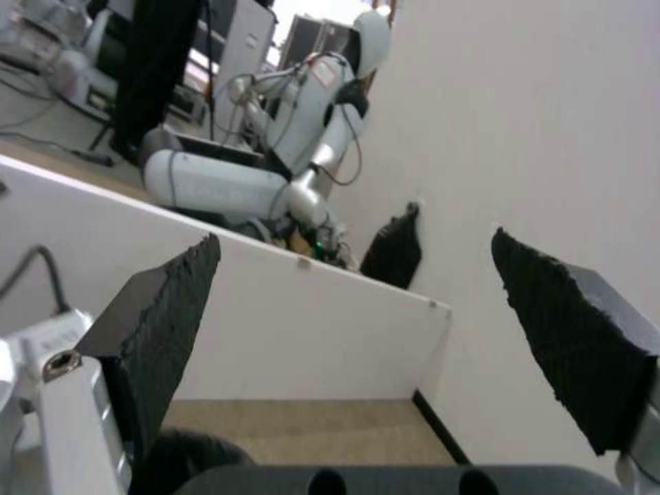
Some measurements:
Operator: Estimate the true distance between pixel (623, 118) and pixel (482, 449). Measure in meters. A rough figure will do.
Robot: 1.1 m.
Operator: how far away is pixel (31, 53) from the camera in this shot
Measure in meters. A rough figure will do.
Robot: 2.5 m.
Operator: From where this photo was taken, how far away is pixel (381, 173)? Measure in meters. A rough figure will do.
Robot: 2.2 m.
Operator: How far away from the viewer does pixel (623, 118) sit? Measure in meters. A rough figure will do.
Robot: 1.3 m.
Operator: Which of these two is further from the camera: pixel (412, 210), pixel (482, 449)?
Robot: Pixel (412, 210).
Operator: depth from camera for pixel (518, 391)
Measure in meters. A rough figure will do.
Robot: 1.3 m.
